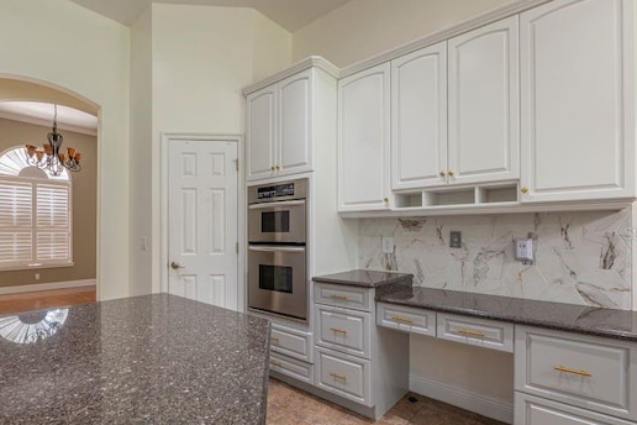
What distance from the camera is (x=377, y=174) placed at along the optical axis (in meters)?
2.65

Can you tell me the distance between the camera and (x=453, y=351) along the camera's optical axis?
2.59m

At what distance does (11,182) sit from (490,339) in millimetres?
8260

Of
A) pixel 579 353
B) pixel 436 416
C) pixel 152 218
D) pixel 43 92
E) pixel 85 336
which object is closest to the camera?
pixel 85 336

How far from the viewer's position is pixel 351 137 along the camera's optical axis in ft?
9.25

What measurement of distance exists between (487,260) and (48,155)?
6.15 meters

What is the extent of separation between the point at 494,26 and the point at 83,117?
6886 mm

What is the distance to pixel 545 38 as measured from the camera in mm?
2015

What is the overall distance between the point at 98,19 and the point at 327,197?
287 centimetres

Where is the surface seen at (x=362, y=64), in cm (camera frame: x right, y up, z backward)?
(32, 111, -275)

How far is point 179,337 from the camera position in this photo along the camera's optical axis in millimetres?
1088

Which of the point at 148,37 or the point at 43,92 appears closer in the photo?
the point at 148,37

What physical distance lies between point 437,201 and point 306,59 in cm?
144

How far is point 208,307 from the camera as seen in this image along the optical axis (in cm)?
152

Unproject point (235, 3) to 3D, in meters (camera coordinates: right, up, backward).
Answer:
(-0.77, 1.91, -3.32)

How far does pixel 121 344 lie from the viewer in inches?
40.3

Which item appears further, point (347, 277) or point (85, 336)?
point (347, 277)

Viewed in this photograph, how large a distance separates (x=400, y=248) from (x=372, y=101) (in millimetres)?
1150

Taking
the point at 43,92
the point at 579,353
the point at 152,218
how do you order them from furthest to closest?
1. the point at 43,92
2. the point at 152,218
3. the point at 579,353

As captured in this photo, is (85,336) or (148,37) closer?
(85,336)

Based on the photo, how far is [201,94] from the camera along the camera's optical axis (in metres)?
3.29

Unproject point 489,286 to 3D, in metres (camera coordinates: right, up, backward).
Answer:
(1.15, -0.50, -2.41)

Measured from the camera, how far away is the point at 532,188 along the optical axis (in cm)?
201
